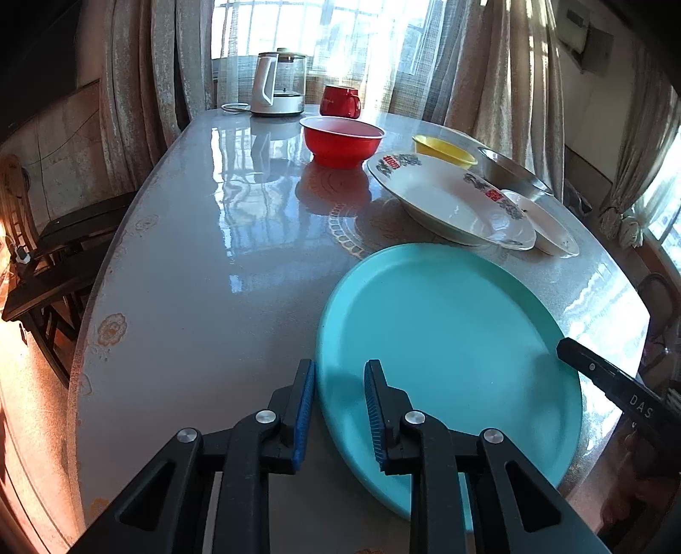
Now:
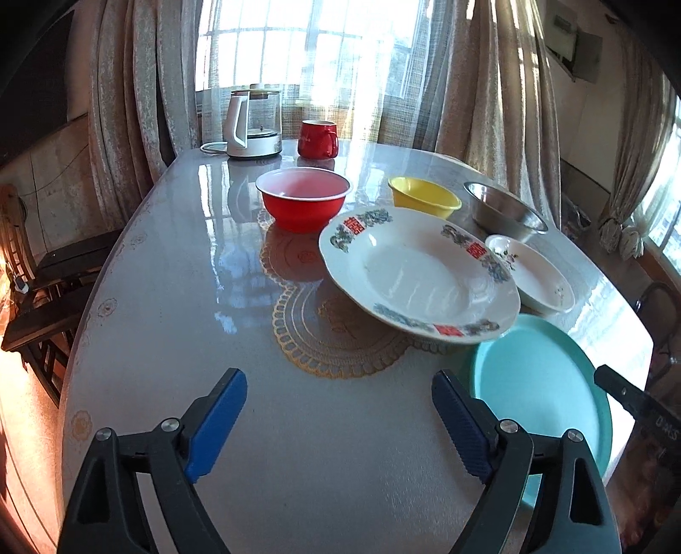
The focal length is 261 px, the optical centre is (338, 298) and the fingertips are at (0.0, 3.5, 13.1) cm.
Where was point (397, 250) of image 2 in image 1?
[428, 188]
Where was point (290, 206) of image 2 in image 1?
[333, 142]
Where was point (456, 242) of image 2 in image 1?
[476, 187]
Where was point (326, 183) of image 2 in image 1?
[362, 128]
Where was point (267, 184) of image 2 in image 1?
[310, 123]
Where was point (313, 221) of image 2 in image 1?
[352, 157]
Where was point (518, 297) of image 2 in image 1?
[534, 232]
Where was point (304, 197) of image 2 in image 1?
[347, 133]
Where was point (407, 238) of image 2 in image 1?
[434, 181]
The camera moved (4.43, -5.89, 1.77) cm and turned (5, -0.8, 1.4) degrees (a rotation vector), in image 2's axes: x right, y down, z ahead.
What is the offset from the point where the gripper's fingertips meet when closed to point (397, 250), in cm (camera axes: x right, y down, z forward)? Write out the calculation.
In image 1: (428, 188)
Lens distortion: too large to triangulate
Depth ≈ 27.7 cm
Right of the camera ≈ 6.4 cm
Down from the camera ≈ -5.2 cm
From the fingertips = (right, down, depth) - fingertips = (6.4, -5.2, 27.7) - (0.0, 3.5, 13.1) = (6.4, -8.7, 14.6) cm
Would the fingertips close on that exact spot? no
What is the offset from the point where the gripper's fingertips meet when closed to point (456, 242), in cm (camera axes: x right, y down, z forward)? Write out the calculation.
In image 1: (476, 187)
Lens distortion: too large to triangulate
Depth ≈ 27.2 cm
Right of the camera ≈ 13.4 cm
Down from the camera ≈ -6.4 cm
From the fingertips = (right, down, depth) - fingertips = (13.4, -6.4, 27.2) - (0.0, 3.5, 13.1) = (13.4, -9.9, 14.1) cm
Would the fingertips close on that exact spot? no
